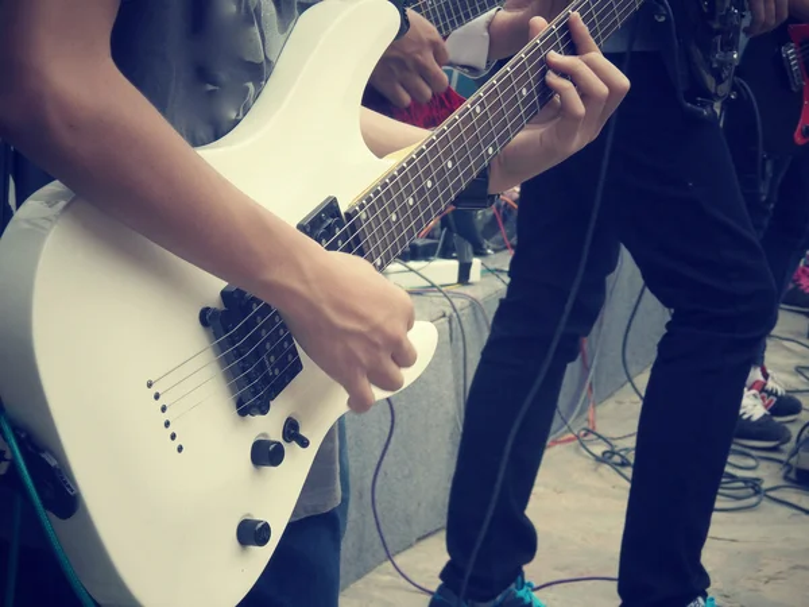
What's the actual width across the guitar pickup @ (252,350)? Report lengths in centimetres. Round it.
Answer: I'd say 5cm.
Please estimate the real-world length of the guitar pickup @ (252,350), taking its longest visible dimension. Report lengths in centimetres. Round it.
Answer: Roughly 9cm at its longest.
